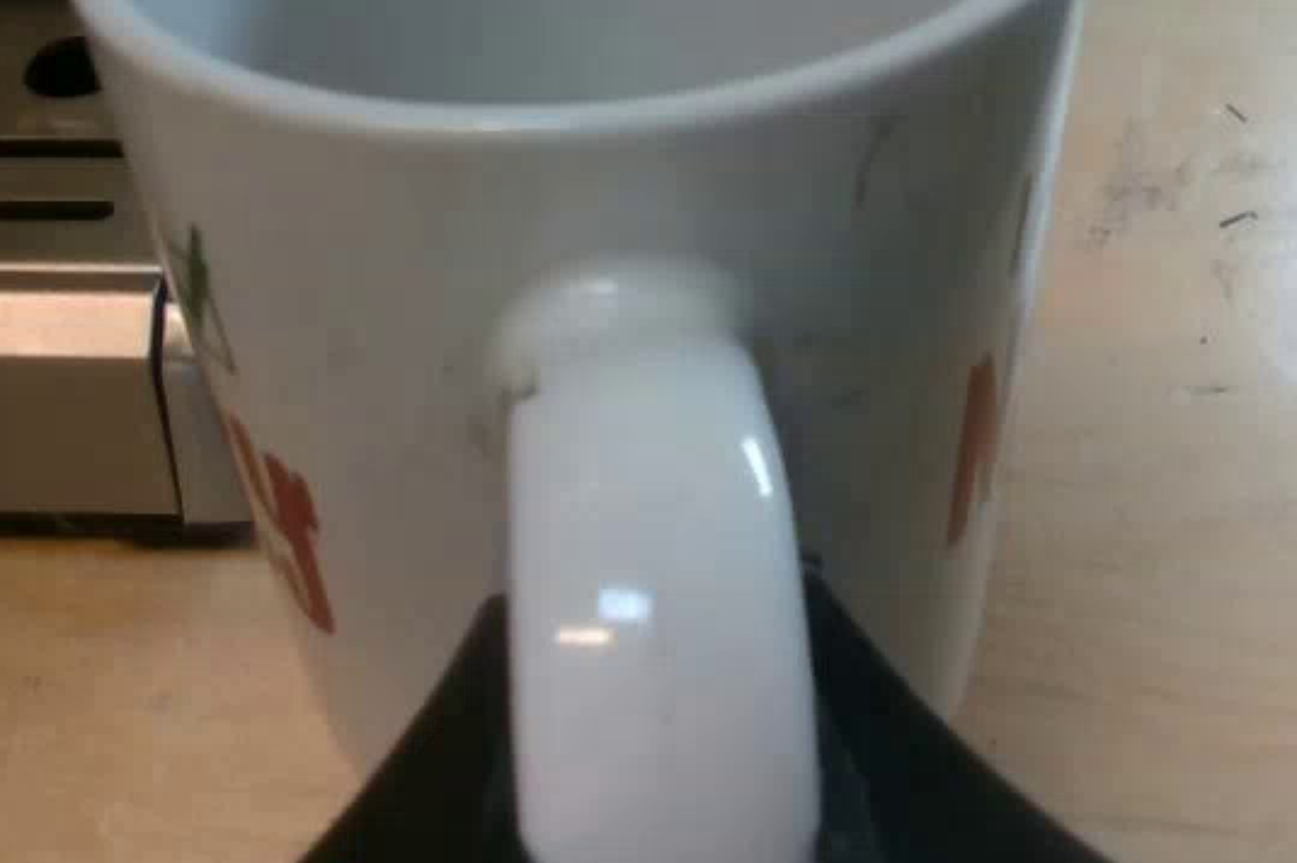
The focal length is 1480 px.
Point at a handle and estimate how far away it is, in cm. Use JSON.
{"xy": [665, 764], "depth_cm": 7.5}
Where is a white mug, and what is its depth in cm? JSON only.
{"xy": [638, 326], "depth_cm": 9.5}
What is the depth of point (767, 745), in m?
0.076
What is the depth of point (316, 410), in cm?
11.3
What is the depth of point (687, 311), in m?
0.097
